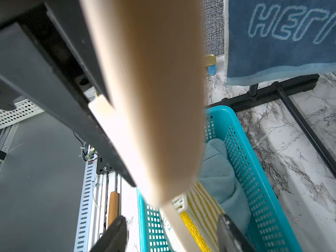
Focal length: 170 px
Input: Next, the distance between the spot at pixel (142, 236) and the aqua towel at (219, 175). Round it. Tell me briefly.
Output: Around 0.21 meters, point to point.
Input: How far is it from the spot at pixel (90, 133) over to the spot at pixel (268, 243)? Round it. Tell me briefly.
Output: Around 0.40 meters, point to point.
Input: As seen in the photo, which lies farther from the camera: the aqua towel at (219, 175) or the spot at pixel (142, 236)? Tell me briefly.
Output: The aqua towel at (219, 175), I'd say.
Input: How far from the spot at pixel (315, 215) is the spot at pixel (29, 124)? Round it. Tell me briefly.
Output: Close to 1.02 meters.
